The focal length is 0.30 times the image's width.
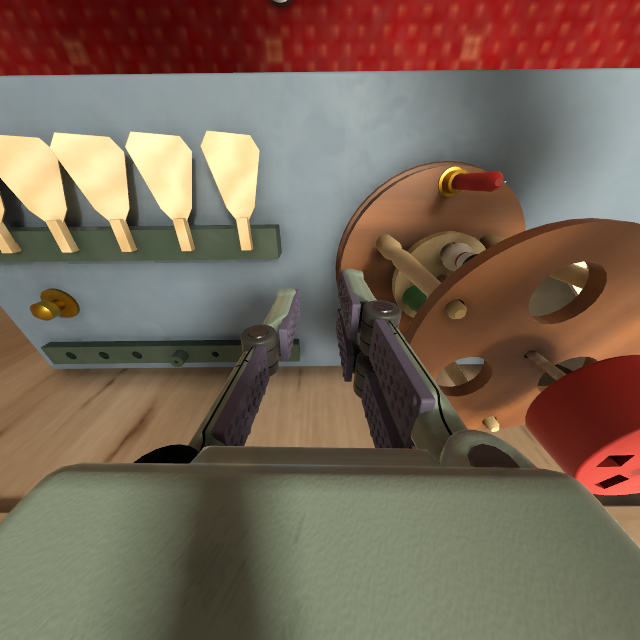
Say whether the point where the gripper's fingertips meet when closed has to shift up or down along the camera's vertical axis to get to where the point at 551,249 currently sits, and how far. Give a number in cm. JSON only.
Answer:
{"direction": "up", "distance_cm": 3.4}

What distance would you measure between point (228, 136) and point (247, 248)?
0.104m

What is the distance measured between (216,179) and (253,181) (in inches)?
1.46

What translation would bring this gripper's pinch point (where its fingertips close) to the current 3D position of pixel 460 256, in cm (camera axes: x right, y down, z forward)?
(13.6, -5.9, 8.8)

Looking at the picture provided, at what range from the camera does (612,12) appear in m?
0.679

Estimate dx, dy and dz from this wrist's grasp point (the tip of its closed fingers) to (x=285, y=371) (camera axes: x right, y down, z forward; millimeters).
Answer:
(-63, 98, 294)

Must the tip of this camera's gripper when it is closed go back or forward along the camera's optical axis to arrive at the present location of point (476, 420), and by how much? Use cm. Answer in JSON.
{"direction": "forward", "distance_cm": 6.1}

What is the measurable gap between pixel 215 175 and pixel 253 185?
3.8 cm

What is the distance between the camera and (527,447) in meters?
0.300

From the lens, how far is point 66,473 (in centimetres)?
3.4

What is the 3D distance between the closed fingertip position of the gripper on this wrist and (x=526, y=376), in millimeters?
161

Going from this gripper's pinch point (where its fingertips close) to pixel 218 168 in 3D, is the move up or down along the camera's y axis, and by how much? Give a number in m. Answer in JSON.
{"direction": "up", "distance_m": 0.147}

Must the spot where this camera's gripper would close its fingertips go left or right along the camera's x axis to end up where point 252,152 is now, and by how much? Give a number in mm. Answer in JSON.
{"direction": "left", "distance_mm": 68}

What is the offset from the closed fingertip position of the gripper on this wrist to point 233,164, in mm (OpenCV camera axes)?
(-86, -154, 99)

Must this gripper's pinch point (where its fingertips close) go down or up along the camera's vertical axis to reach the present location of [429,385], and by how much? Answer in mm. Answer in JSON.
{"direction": "down", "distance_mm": 18}

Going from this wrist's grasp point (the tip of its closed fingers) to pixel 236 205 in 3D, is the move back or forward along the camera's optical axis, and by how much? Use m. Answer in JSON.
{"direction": "forward", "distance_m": 0.115}

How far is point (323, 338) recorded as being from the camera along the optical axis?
38.3cm

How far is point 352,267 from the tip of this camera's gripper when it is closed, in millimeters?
180

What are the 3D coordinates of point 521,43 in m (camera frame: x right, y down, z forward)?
(0.628, -0.862, 0.711)

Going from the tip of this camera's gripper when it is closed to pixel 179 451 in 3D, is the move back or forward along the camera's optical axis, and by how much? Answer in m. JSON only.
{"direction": "back", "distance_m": 0.079}
